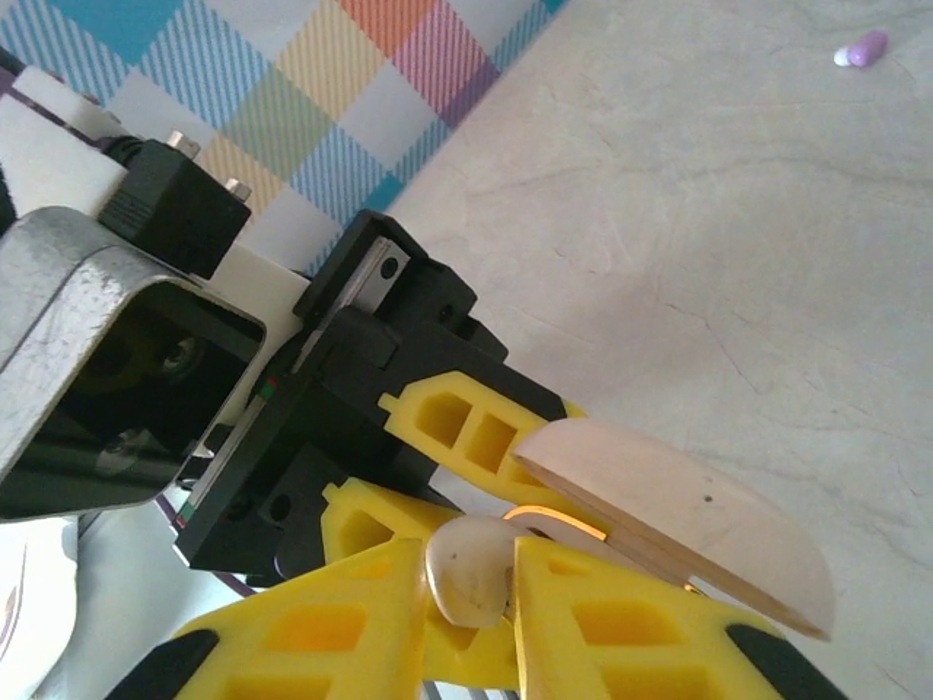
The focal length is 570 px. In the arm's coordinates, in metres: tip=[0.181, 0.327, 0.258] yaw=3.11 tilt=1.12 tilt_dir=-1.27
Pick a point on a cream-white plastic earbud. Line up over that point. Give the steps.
Cream-white plastic earbud: at (467, 572)
Going straight down, the gripper lands at: (468, 568)
Error right in the image ≈ 0.004 m
Error up in the image ≈ -0.002 m
Image right, in the arm's axes = (cos(yaw), sin(yaw)) = (cos(3.11), sin(3.11)) = (-1.000, 0.032)
Image up, in the arm's axes = (-sin(yaw), cos(yaw)) = (-0.032, -1.000)
Move = error right * image right + error up * image up = 0.004 * (-1.000, 0.032) + (-0.002) * (-0.032, -1.000) = (-0.004, 0.002) m
New position = tip + move = (0.181, 0.327) + (-0.004, 0.002) = (0.177, 0.329) m
Length of the move = sqrt((-0.004)^2 + 0.002^2) = 0.004 m
Lined up before moving (within 0.02 m)? 0.004 < 0.02, so yes
